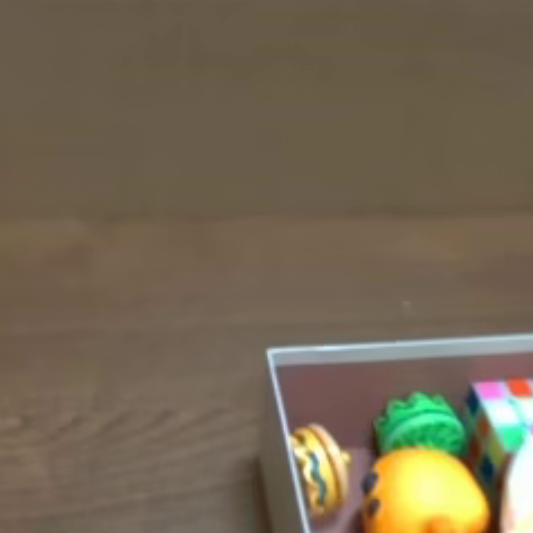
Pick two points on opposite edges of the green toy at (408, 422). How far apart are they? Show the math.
Real size ~ 5.1 cm
Endpoints: (376, 422), (462, 424)
Size in the image = sqrt((462 - 376)**2 + (424 - 422)**2) = 86 px
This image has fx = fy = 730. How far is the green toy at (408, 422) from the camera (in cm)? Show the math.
Distance from the camera = focal length * real size / size in the image = 730 * 5.1 / 86 = 43.3 cm
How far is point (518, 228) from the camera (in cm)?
68.9
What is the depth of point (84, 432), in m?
0.479
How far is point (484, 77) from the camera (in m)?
0.616
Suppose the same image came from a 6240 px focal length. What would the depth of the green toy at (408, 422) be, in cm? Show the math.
Distance from the camera = focal length * real size / size in the image = 6240 * 5.1 / 86 = 370.0 cm
